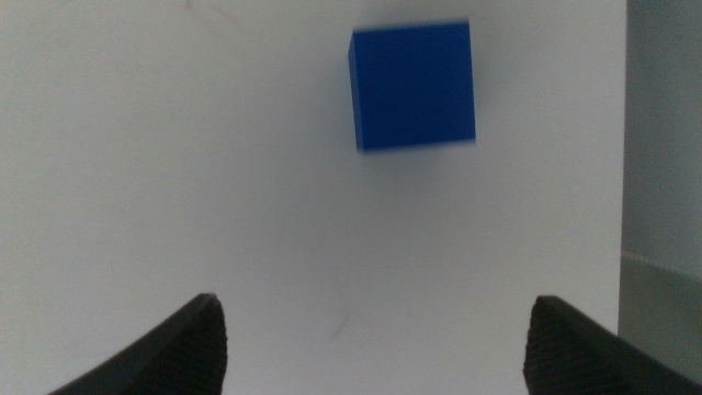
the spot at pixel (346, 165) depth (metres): 0.267
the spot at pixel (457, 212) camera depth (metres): 0.273
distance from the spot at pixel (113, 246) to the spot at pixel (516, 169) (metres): 0.219
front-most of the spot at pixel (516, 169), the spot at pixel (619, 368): spot at pixel (619, 368)
